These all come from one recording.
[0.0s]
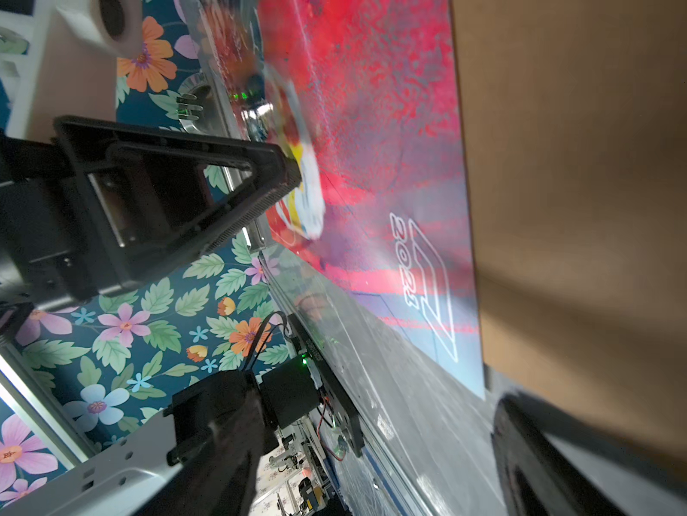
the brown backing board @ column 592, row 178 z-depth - 4.5 centimeters
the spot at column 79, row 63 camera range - 14.9 centimeters
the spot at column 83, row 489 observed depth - 27.9 centimeters
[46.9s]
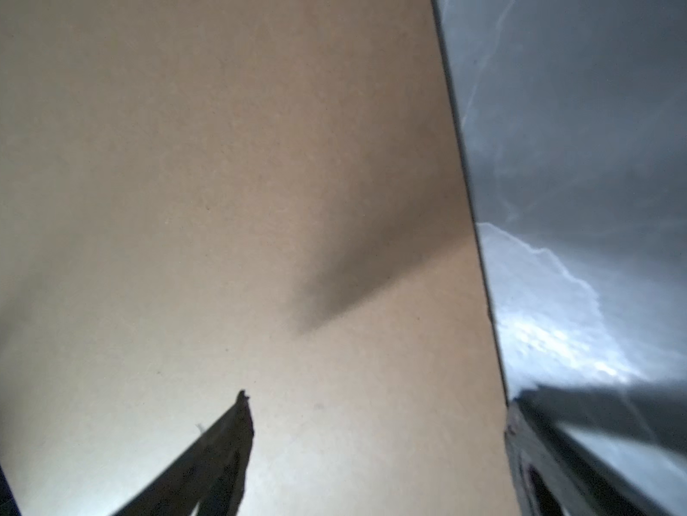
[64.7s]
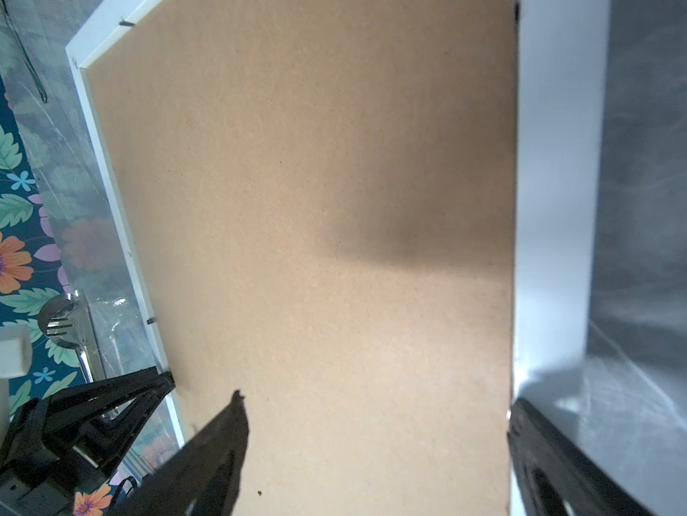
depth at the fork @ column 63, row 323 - 52.3 centimeters
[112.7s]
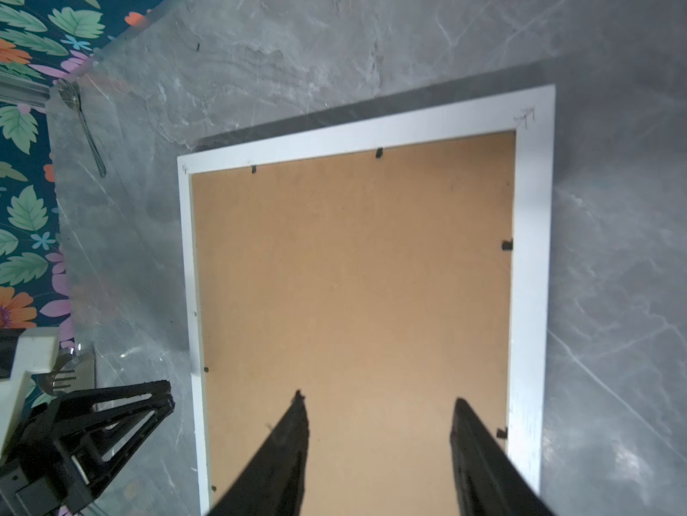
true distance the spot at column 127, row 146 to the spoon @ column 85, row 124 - 13.7 centimeters
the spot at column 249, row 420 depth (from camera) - 31.1 centimeters
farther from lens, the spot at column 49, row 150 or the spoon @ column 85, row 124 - the spot at column 49, row 150
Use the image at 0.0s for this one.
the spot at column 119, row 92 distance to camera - 47.5 centimeters
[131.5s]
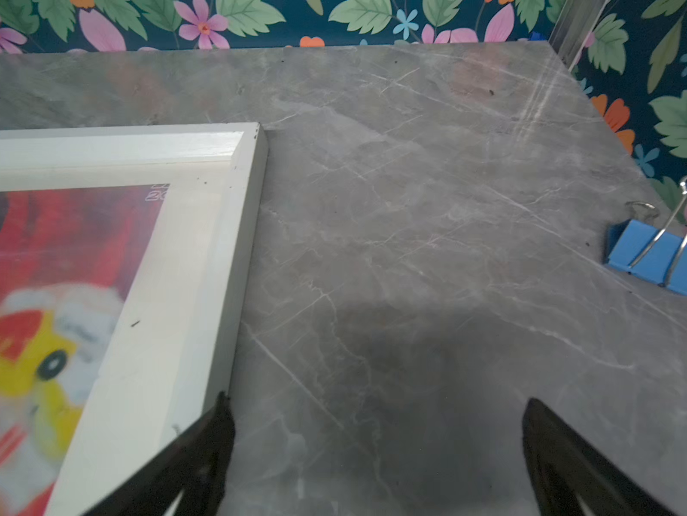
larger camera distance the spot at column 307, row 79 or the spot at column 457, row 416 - the spot at column 307, row 79
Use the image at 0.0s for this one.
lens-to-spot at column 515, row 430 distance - 7.5 centimeters
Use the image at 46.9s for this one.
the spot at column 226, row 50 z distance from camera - 11.4 centimeters
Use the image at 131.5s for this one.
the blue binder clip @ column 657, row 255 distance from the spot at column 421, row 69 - 27.8 centimeters
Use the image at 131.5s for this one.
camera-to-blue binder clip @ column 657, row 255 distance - 16.7 centimeters
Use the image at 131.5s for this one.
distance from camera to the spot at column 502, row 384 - 15.7 centimeters
